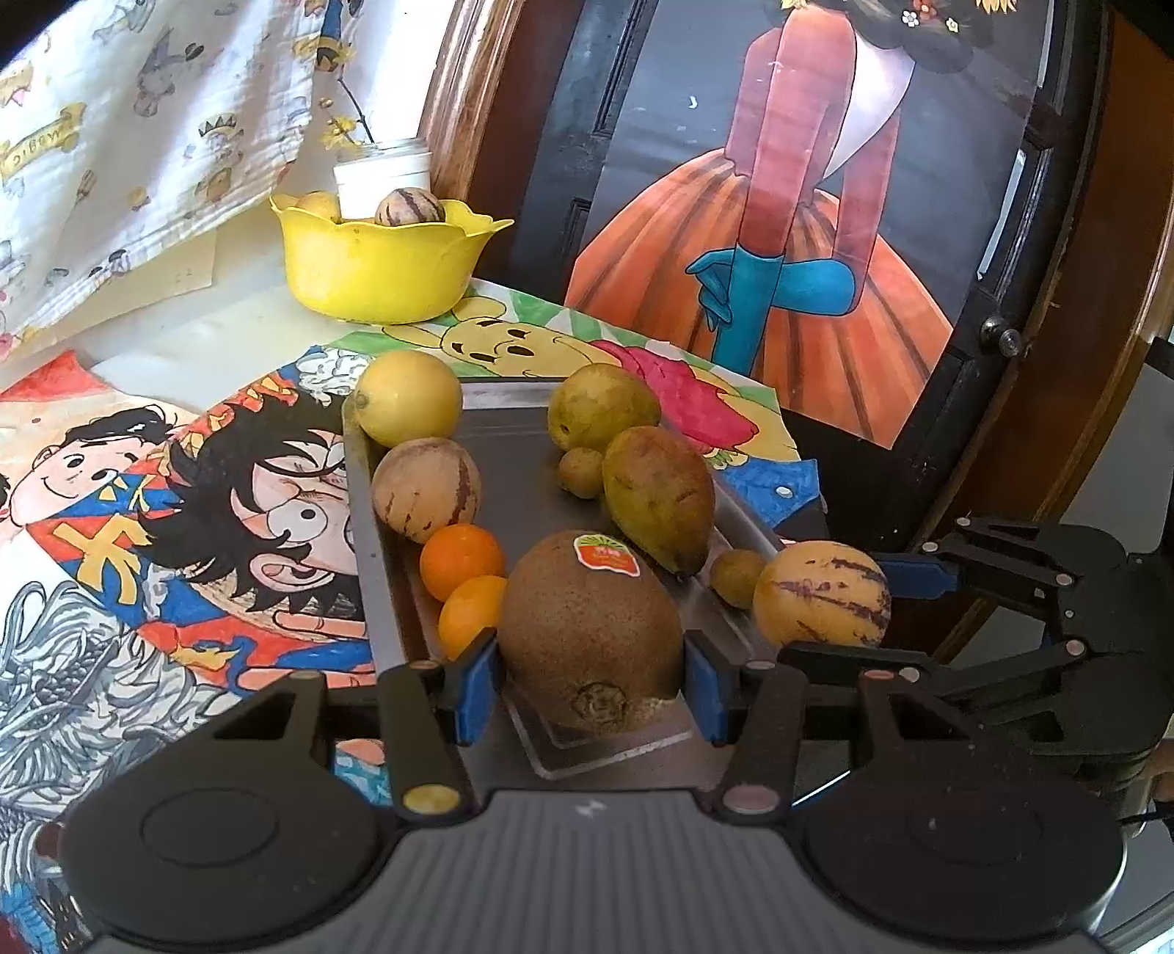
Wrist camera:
Question: Where should a text box go to avoid covering the orange skirt, left or right?
[a] right
[b] left
Answer: [b] left

Question: Which side of the kiwi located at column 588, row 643 is the midpoint between the kiwi and the orange skirt, left or right?
[a] left
[b] right
Answer: [b] right

Question: First claim: the kiwi is nearer the camera than the orange skirt. Second claim: the orange skirt is nearer the camera than the kiwi. Which is false, the first claim or the second claim?
[a] the first claim
[b] the second claim
Answer: [b] the second claim

